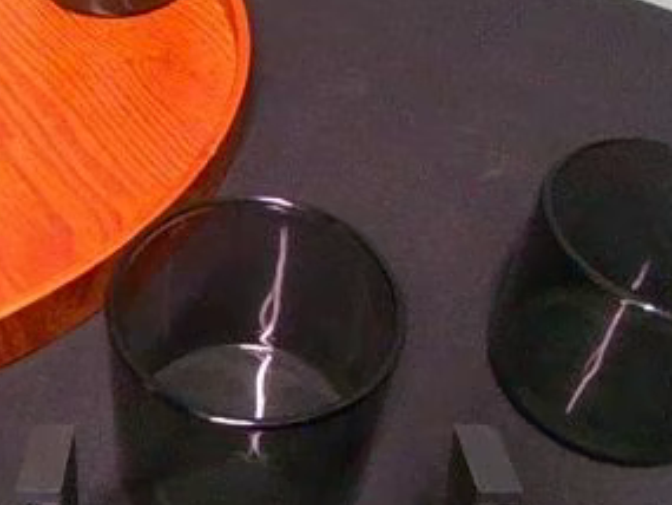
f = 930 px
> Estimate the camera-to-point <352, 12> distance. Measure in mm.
Close to 392 mm.
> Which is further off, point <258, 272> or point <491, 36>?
Point <491, 36>.
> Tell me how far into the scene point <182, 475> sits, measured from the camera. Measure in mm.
Roughly 199 mm.
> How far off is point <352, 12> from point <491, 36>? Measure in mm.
About 59 mm apart.
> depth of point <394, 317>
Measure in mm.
I'd estimate 207 mm.
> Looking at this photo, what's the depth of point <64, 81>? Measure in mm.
Approximately 331 mm.
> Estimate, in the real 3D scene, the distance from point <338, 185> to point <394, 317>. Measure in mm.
Roughly 116 mm in a straight line.
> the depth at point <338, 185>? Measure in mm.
It's about 316 mm away.
